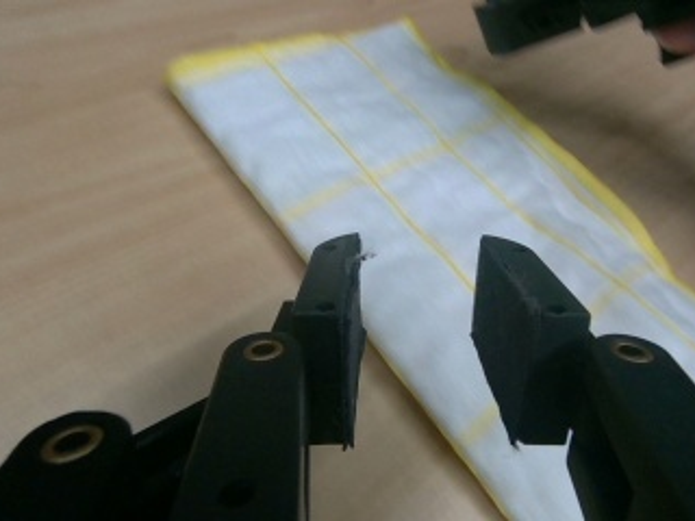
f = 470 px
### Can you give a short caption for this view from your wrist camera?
A robot gripper hovers over a folded white cloth with yellow stripes on a wooden surface.

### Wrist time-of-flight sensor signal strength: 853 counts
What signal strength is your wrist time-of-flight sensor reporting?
It is reporting a signal strength of 853 counts.

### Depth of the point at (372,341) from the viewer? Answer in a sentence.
Its depth is about 15.7 centimeters.

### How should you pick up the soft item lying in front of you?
Pinch an edge gently and lift

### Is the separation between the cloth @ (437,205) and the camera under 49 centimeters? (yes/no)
Yes

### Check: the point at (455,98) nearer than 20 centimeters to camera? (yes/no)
No

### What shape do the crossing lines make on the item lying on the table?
They form a grid of rectangles.

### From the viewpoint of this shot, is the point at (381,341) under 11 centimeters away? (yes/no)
No

